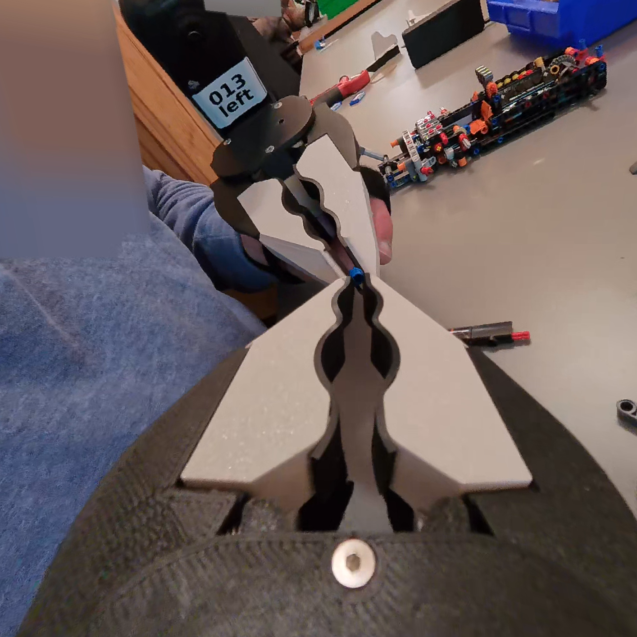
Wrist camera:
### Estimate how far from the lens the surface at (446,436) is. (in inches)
2.7in

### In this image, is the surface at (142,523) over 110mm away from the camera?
nope

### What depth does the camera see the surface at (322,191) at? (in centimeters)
18.6cm

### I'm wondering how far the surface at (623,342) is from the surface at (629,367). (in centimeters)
1.5cm

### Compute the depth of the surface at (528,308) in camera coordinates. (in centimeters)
21.5cm

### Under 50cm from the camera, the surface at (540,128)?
yep

